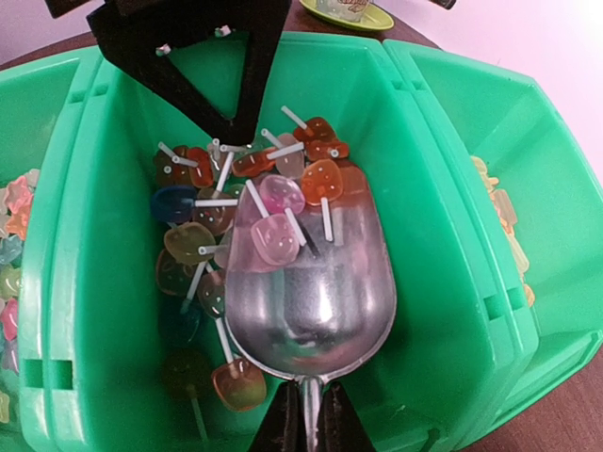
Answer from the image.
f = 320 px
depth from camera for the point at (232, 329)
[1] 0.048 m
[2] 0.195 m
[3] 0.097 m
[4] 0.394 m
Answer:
[3] 0.097 m
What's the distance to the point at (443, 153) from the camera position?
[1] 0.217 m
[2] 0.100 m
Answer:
[2] 0.100 m
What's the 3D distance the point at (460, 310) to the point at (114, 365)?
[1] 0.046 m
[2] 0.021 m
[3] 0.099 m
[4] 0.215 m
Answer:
[3] 0.099 m
